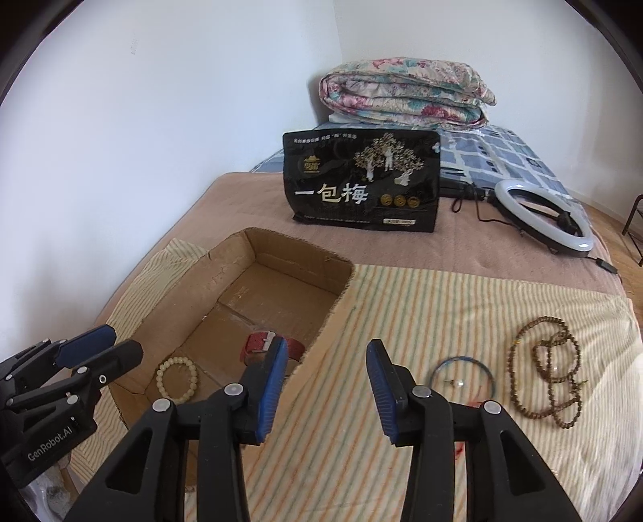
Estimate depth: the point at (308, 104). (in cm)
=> 87.2 centimetres
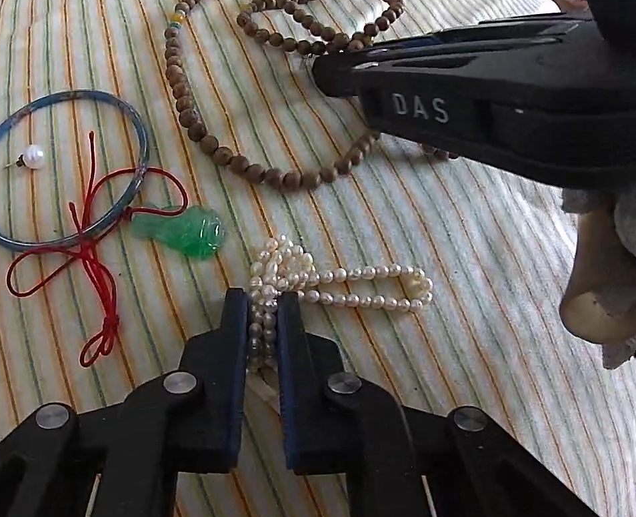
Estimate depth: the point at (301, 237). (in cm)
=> 13.6 centimetres
